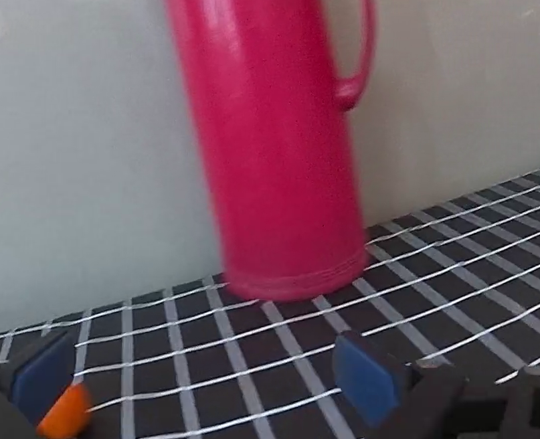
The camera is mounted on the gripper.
Figure out whether the point at (497,143) or the point at (371,51) is nearer the camera.
the point at (371,51)

What distance separates the point at (149,122) from the point at (29,312)? No need to be exact.
approx. 230 millimetres

From this vantage point, how far off is the point at (404,28)? No need to be exact.
approx. 502 millimetres

How far away from the viewer does the point at (20,237) sit? No need to be exact.
approx. 445 millimetres

how far away is the point at (149,122) from the camera in this shot
No need to be exact.
approx. 455 millimetres

Who's closer to the camera, the point at (29,312) or the point at (221,46)?
the point at (221,46)

Give the 3D distance separating the point at (20,237) and the point at (221,46). No need to be exact.
approx. 271 millimetres

